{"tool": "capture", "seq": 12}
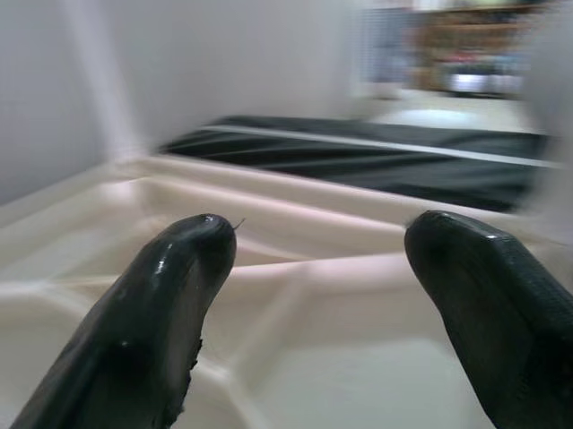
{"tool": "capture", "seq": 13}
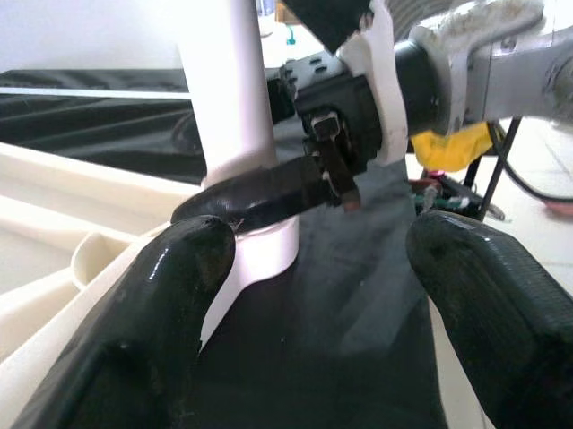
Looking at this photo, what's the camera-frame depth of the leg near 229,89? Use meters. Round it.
0.17

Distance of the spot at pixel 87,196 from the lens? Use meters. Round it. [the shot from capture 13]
0.28

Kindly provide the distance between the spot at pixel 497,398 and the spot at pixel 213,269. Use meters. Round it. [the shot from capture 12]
0.06

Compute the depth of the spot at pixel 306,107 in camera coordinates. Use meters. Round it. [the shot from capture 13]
0.16

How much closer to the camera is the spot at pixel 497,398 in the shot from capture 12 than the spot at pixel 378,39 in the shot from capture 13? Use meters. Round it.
0.08

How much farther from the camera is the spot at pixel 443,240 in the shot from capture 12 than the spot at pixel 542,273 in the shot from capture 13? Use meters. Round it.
0.02

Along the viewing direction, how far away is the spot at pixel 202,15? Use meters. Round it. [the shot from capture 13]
0.15

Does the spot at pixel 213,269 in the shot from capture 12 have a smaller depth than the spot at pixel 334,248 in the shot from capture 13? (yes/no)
yes

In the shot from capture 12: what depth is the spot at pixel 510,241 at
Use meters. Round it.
0.07

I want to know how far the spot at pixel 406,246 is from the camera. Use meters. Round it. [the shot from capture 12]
0.10

